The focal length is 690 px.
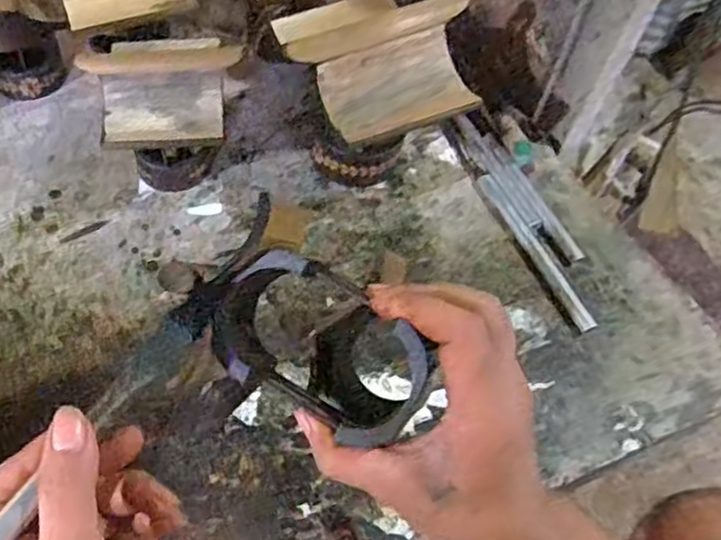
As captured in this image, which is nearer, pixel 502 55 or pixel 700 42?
pixel 502 55

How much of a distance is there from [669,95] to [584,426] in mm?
700

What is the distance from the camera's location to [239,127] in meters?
0.641

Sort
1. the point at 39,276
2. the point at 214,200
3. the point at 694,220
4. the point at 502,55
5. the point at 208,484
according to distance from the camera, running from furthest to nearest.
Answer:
1. the point at 694,220
2. the point at 502,55
3. the point at 214,200
4. the point at 39,276
5. the point at 208,484

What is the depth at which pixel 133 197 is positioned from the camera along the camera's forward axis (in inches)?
23.25

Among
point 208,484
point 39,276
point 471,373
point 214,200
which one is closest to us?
point 471,373

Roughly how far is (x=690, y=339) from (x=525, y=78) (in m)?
0.258

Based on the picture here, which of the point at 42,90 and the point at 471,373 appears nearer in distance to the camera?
the point at 471,373

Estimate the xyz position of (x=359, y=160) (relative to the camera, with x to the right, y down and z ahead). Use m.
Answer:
(-0.006, -0.097, 0.620)

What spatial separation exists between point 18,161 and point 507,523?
512mm

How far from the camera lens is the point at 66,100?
64.5 cm

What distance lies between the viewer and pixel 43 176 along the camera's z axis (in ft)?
1.936

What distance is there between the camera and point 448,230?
1.989 ft

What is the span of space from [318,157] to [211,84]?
0.419ft

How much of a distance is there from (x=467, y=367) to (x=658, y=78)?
89.1 centimetres

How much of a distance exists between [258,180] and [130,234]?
0.413ft

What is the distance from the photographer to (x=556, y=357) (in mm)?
551

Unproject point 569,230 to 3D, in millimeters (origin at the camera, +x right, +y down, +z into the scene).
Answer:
(165, -33, 613)

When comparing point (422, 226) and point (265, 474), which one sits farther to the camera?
point (422, 226)

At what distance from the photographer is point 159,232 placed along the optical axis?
0.575m

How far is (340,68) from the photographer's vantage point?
1.728 ft

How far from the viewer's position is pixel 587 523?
355 millimetres

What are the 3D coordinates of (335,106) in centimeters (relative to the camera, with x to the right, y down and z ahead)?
(-2.2, -12.3, 52.4)
